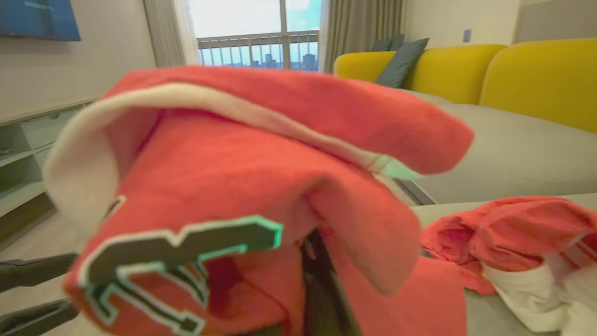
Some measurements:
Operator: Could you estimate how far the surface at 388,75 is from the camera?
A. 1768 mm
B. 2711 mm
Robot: B.
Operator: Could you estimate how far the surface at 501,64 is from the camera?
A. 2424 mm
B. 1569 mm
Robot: B.
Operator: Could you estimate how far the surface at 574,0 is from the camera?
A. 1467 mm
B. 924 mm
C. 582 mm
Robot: A.
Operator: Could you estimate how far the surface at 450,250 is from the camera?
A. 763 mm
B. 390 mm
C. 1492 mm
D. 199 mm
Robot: B.
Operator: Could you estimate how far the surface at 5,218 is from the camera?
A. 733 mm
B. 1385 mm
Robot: B.
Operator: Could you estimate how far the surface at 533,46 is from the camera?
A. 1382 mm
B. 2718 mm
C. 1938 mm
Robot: A.
